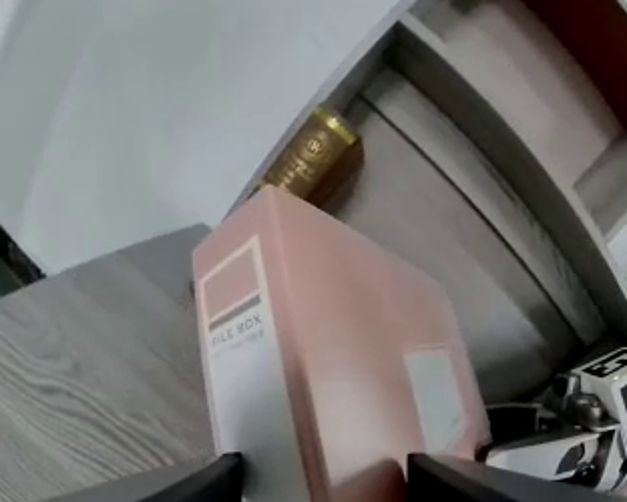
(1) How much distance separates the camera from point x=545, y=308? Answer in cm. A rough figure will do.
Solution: Its depth is about 41 cm.
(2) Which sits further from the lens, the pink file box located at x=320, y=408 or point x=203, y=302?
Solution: The farther one is point x=203, y=302.
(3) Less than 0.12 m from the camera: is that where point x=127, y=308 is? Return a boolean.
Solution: False
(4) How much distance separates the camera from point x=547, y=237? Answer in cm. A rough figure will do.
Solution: It's about 37 cm away.
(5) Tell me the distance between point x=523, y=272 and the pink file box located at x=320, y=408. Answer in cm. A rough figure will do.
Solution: Best guess: 45 cm.
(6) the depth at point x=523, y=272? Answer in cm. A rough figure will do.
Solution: Estimated at 40 cm.
